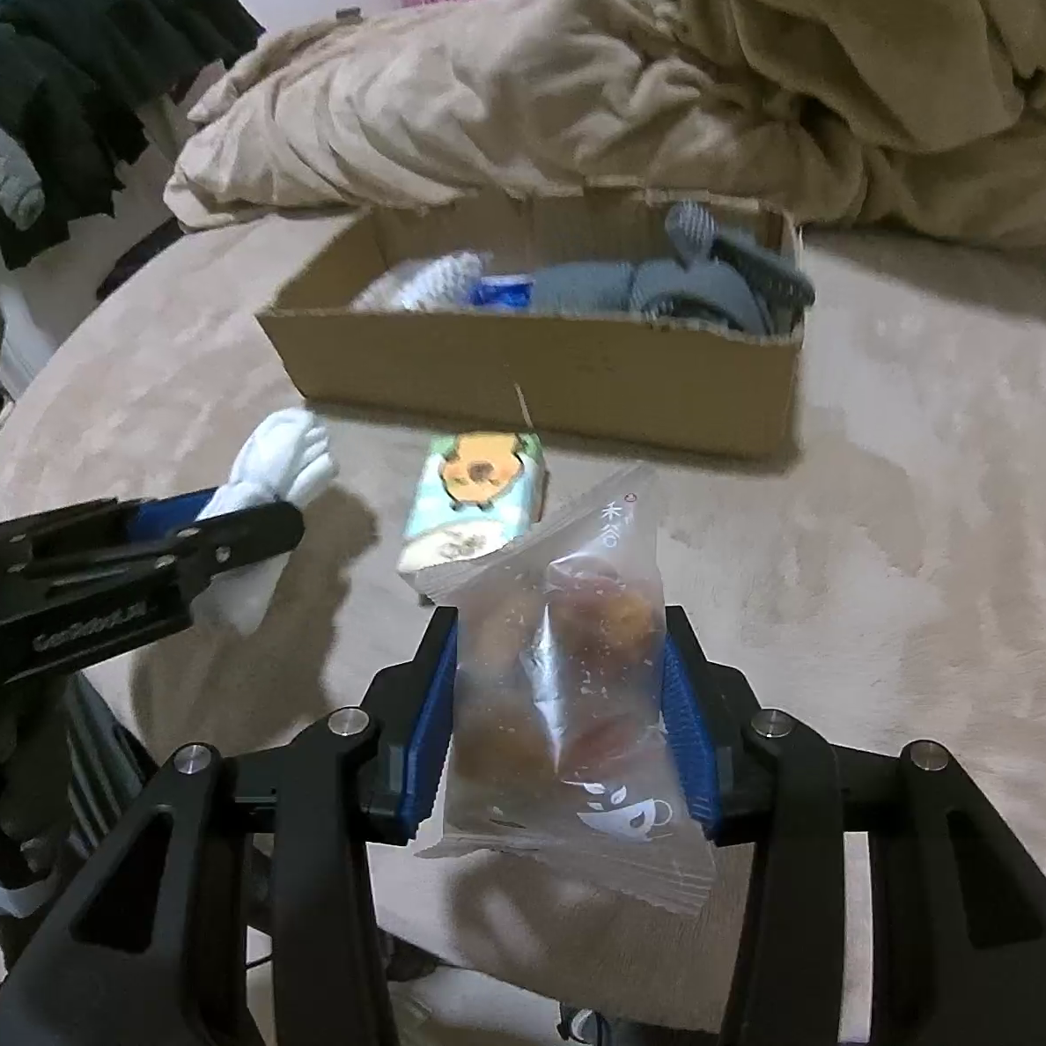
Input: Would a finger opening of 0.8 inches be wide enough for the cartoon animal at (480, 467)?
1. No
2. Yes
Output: 1. No
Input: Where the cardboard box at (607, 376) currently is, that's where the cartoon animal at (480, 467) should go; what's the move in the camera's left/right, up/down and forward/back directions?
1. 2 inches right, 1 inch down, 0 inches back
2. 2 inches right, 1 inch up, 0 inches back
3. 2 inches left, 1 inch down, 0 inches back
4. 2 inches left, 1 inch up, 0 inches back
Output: 2. 2 inches right, 1 inch up, 0 inches back
